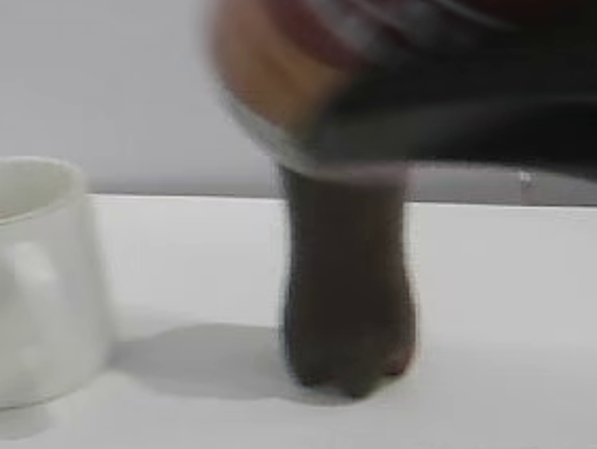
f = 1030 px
the white mug near x=11, y=279 depth value ... 0.424 metres
the white mug near x=11, y=279 distance from the spot at pixel x=450, y=211 ... 0.292 metres
the spot at pixel x=340, y=393 depth from viewpoint ... 0.449 metres
